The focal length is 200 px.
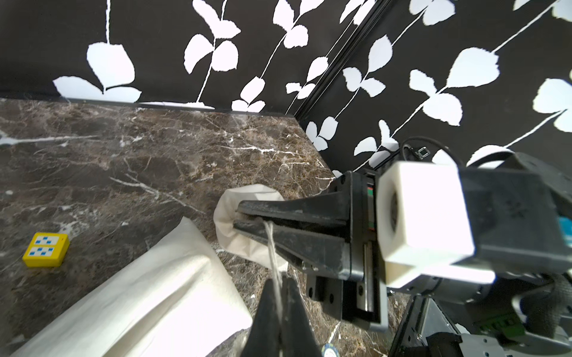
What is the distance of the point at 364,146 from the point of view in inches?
30.03

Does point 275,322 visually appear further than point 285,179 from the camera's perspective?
No

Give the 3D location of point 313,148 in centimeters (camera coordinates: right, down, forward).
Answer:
(13.1, -9.3, 80.7)

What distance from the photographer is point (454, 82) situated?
1.855 feet

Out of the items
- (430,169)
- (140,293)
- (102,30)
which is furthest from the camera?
(102,30)

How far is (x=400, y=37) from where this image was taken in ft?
2.088

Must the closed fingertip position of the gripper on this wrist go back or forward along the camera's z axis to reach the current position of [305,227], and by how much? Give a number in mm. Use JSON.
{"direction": "forward", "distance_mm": 68}

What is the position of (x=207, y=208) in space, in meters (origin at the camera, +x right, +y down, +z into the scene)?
(-0.151, 0.067, 0.411)

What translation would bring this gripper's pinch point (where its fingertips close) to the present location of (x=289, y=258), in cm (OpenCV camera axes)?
(0.7, 1.5, 6.8)

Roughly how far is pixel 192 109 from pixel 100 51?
210 mm

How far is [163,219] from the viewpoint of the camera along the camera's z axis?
35.3 cm

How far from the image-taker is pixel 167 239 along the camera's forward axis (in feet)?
0.865

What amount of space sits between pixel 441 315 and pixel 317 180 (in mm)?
552

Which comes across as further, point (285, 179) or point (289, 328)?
point (285, 179)

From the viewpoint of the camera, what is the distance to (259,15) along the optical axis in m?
0.482

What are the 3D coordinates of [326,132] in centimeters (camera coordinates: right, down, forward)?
(19.4, -16.6, 86.5)

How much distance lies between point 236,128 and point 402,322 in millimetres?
676

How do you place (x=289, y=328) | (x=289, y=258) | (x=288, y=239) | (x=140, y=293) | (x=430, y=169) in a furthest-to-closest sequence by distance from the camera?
(x=140, y=293) > (x=289, y=258) > (x=288, y=239) > (x=430, y=169) > (x=289, y=328)

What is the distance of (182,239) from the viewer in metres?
0.269

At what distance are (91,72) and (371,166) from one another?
2.675 ft

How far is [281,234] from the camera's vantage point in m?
0.137

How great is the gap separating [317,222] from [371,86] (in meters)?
0.723

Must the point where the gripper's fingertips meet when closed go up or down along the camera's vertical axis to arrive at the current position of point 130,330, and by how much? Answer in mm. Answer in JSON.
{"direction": "down", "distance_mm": 81}

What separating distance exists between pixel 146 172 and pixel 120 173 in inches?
1.54

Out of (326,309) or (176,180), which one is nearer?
(326,309)

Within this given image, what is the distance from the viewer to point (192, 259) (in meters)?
0.250

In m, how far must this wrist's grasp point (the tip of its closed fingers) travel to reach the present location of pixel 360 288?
0.065
